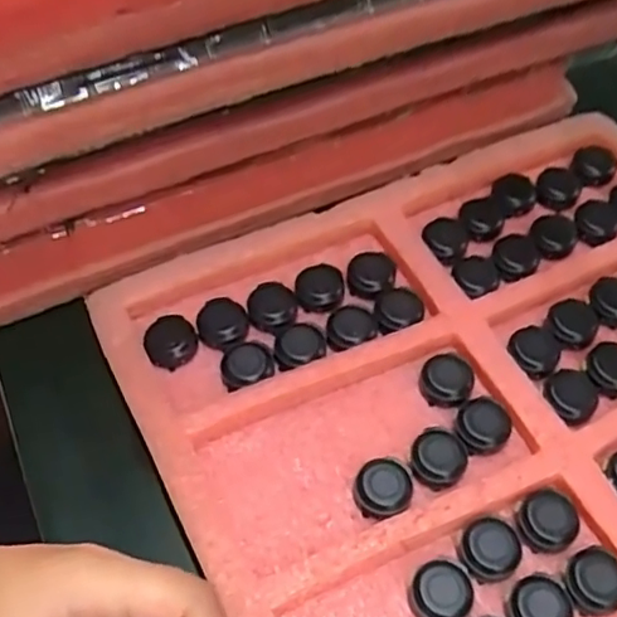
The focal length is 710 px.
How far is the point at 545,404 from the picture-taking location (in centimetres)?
37.4

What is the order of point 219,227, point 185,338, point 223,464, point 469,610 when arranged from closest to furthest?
point 469,610 < point 223,464 < point 185,338 < point 219,227

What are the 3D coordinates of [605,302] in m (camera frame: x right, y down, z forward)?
(0.173, -0.003, 0.408)

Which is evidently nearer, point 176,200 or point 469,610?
point 469,610

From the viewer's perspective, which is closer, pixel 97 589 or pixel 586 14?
pixel 97 589

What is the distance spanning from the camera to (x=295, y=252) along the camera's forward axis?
0.439 meters

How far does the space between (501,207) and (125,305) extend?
240 millimetres

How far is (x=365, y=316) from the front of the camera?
16.22 inches

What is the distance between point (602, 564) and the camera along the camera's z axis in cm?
32.5

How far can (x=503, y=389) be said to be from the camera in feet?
1.235

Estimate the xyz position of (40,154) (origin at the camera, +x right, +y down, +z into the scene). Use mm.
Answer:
(-129, -74, 346)

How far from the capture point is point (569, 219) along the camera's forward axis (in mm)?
446

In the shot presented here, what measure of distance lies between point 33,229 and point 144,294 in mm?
70

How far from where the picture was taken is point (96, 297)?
416mm

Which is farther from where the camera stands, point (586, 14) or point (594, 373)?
point (586, 14)

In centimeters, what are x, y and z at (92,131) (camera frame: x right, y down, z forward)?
(-10.3, -8.5, 34.4)

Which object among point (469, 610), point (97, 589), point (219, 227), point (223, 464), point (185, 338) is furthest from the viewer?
point (219, 227)

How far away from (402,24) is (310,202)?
0.431 ft

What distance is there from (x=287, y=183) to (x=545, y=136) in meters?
0.182

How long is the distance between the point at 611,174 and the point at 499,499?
242 millimetres

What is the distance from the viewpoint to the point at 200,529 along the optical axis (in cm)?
33.4

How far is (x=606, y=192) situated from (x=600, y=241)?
0.136 ft

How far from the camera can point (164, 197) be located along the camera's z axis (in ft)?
1.337
